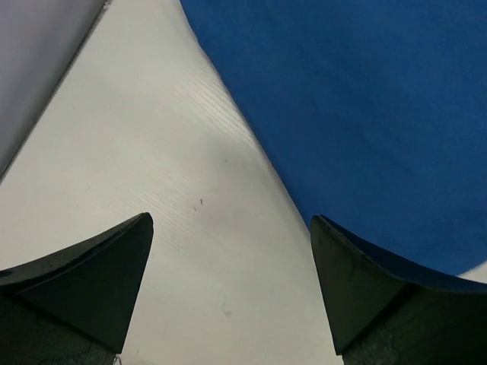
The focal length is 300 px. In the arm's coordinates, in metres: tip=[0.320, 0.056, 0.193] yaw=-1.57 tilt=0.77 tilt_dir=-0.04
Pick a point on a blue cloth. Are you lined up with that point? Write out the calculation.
Blue cloth: at (359, 94)
Where the gripper would land if lowered straight down: (232, 183)
Gap right in the picture ≈ 0.115 m
Gap up in the picture ≈ 0.087 m
Picture right, in the arm's axes = (cos(yaw), sin(yaw)) = (cos(-1.57), sin(-1.57)) = (0.001, -1.000)
Picture up, in the arm's axes = (-sin(yaw), cos(yaw)) = (1.000, 0.001)
Move = gap right × picture right + gap up × picture up = 0.115 × (0.001, -1.000) + 0.087 × (1.000, 0.001) = (0.087, -0.115) m
Goal = tip + move = (0.320, 0.056) + (0.087, -0.115) = (0.407, -0.059) m
Distance to move = √(0.087² + (-0.115)²) = 0.144 m
Lined up (within 0.02 m)? 0.144 ≥ 0.02, so no
